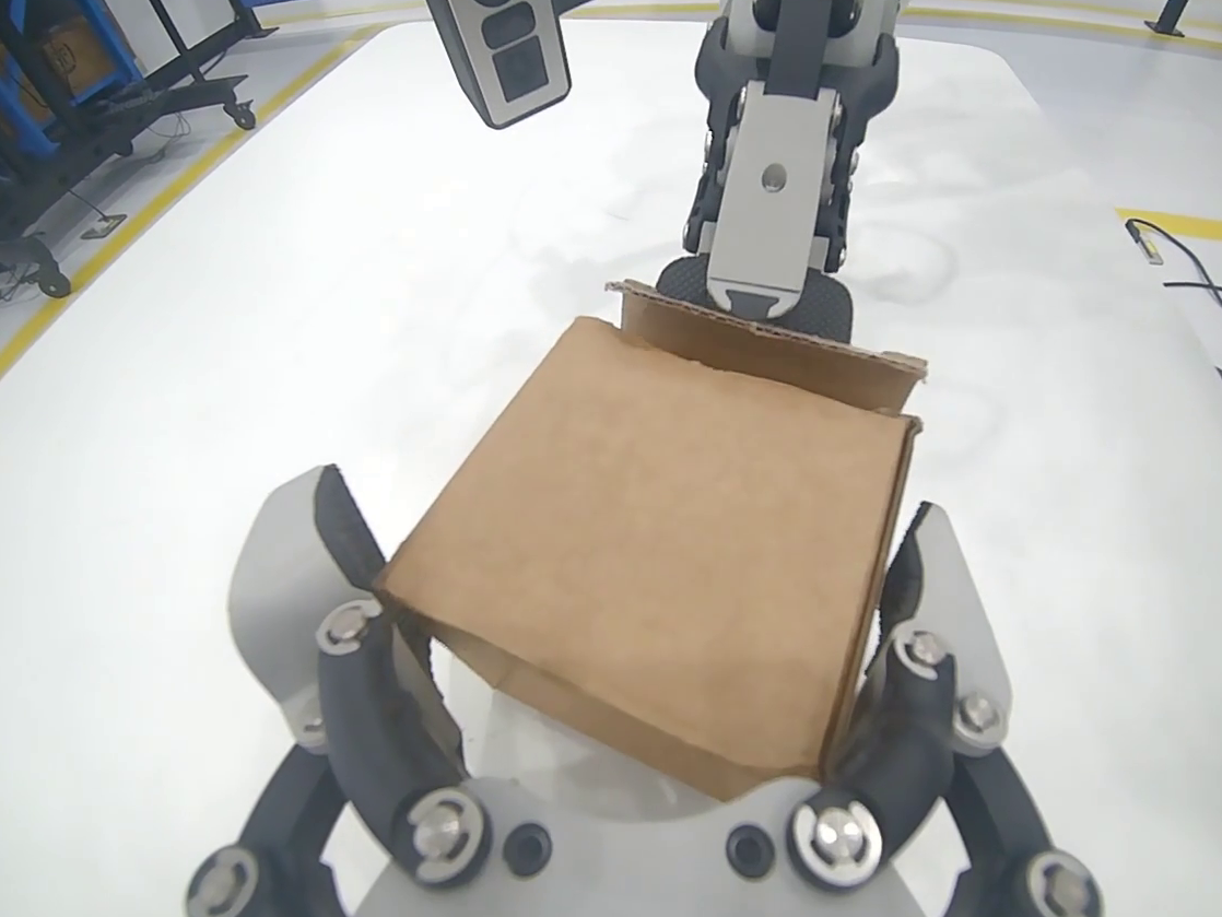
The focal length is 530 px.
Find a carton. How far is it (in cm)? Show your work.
Position in the image: (679, 465)
Edge pixels: (450, 478), (876, 594)
Size in pixels = sqrt((876 - 450)^2 + (594 - 478)^2) = 442 px
Physical size ≈ 8.5 cm
Distance from the camera = focal length * physical size / size in pixels = 530 * 8.5 / 442 = 10.2 cm
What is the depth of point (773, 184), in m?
0.127
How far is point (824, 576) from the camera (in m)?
0.096
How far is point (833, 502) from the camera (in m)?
0.104
